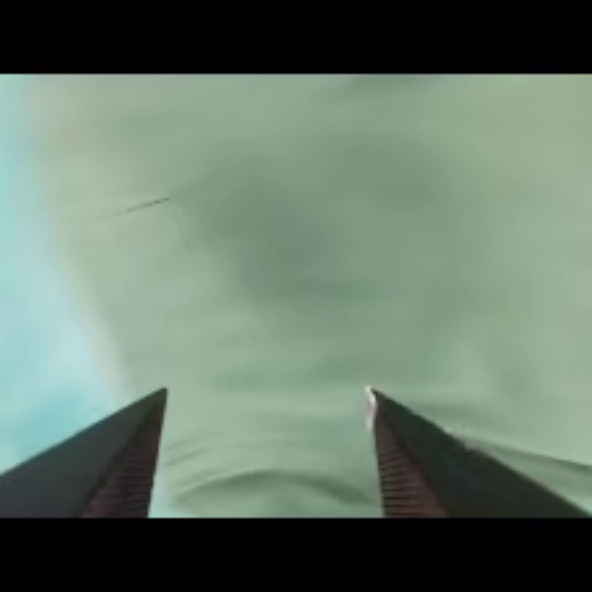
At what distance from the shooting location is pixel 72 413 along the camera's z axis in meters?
0.337

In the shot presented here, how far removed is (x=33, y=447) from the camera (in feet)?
1.118
